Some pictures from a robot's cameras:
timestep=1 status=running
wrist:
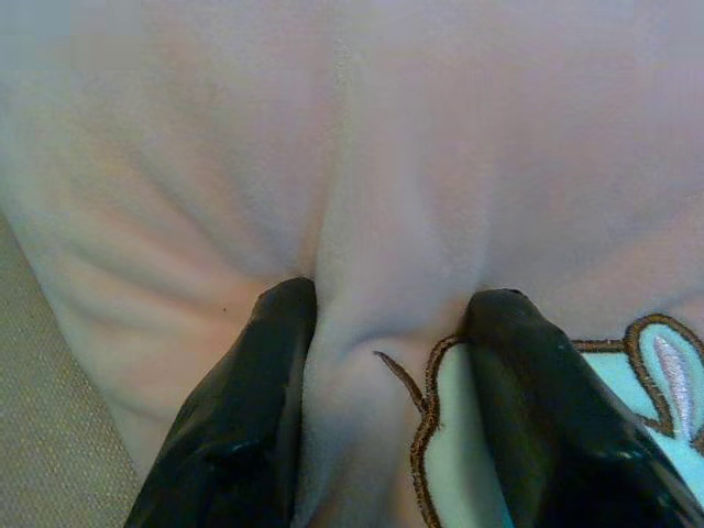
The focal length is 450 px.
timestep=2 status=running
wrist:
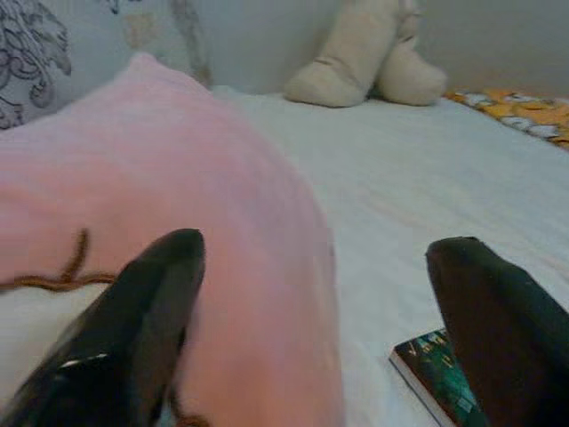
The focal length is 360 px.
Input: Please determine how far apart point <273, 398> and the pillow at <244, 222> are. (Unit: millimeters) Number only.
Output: 77
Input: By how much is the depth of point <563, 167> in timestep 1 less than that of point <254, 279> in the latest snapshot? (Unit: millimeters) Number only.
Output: 53
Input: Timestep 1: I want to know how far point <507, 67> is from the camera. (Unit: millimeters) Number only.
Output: 88
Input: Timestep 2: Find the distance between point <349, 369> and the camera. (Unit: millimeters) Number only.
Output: 293
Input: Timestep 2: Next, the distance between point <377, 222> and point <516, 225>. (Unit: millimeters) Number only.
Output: 207
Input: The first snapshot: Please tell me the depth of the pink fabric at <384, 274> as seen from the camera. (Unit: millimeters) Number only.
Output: 88
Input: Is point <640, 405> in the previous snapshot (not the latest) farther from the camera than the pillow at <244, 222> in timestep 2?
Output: no
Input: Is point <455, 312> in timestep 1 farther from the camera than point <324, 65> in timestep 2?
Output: no
